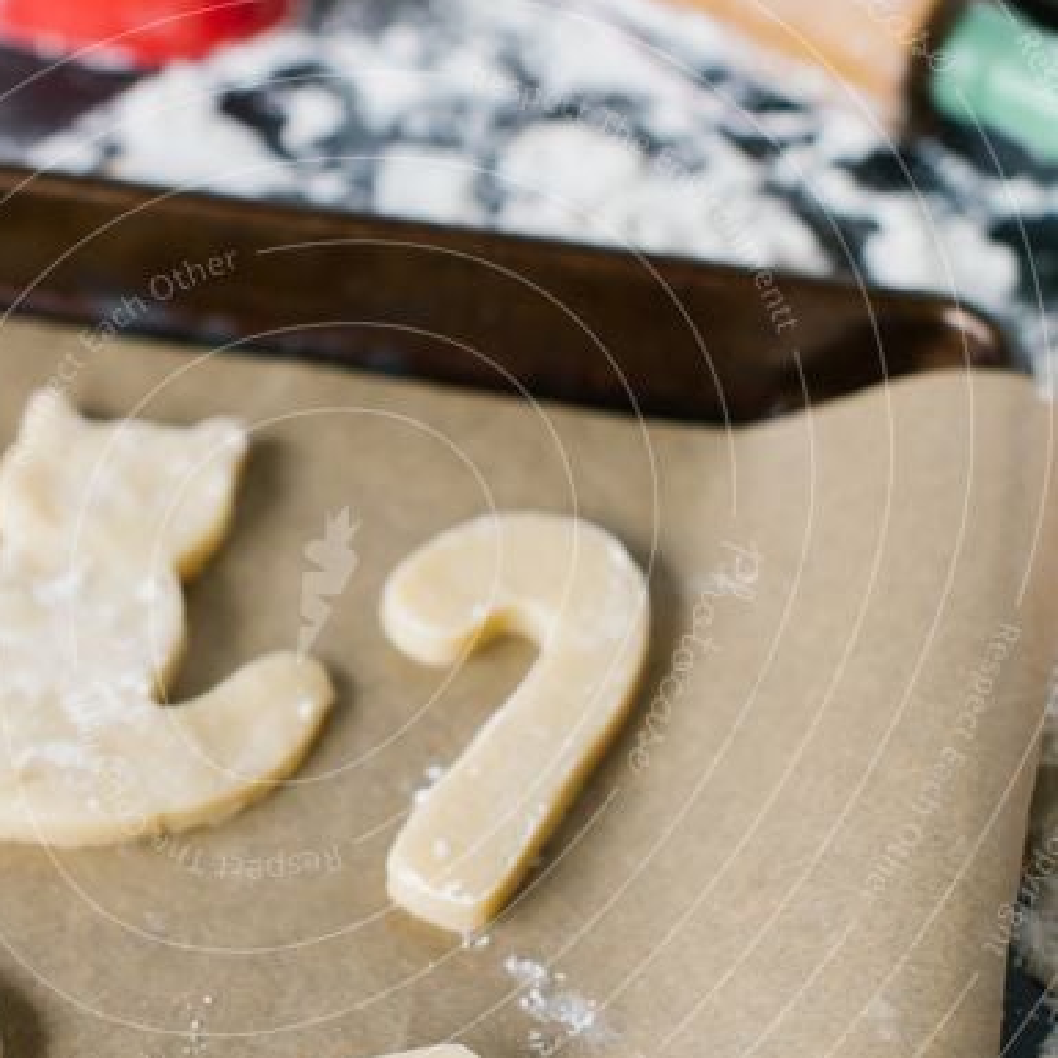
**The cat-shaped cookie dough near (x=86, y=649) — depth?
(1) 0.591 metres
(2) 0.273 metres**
(1) 0.591 metres

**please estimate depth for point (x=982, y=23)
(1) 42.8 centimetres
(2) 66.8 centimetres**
(2) 66.8 centimetres

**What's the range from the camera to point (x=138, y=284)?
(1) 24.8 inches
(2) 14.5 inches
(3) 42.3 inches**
(1) 24.8 inches

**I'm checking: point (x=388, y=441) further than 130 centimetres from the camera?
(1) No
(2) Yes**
(1) No

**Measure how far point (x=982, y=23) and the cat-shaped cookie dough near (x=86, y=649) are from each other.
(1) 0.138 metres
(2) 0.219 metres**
(2) 0.219 metres

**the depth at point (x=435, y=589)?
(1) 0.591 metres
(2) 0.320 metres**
(1) 0.591 metres

